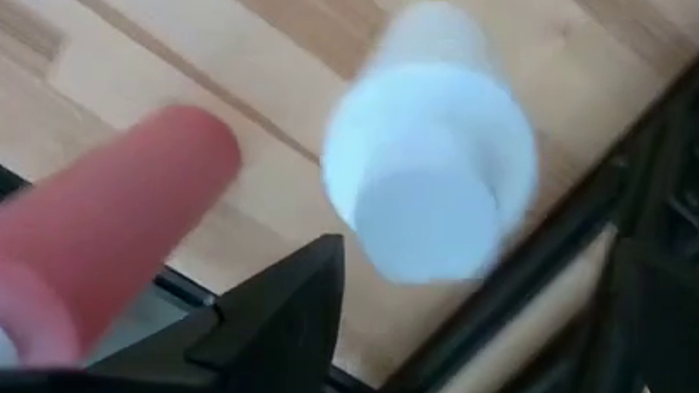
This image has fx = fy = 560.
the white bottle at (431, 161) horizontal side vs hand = Left
